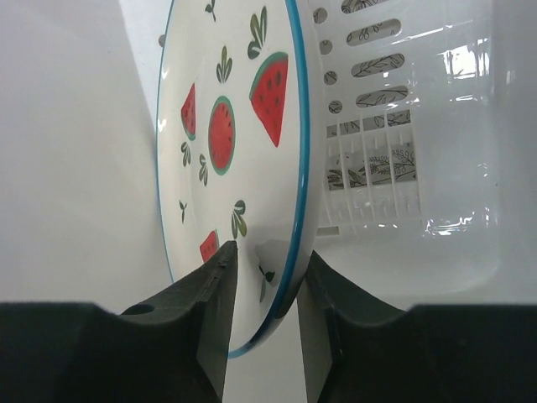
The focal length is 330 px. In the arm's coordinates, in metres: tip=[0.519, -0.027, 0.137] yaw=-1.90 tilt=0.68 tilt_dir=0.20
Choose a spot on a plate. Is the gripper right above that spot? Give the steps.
Plate: pixel (227, 126)
Where the gripper would land: (265, 247)
Offset right in the image ≈ -0.027 m
Offset up in the image ≈ 0.052 m
Image right, in the arm's axes = (cos(yaw), sin(yaw)) = (cos(-1.90), sin(-1.90)) = (-0.323, -0.946)
Image up, in the arm's axes = (-sin(yaw), cos(yaw)) = (0.946, -0.323)
Move = offset right × image right + offset up × image up = -0.027 × (-0.323, -0.946) + 0.052 × (0.946, -0.323) = (0.058, 0.009) m
Target = tip + move = (0.519, -0.027) + (0.058, 0.009) = (0.577, -0.018) m
Distance to move = √(0.058² + 0.009²) = 0.059 m
Lined up (within 0.02 m)? 0.059 ≥ 0.02, so no
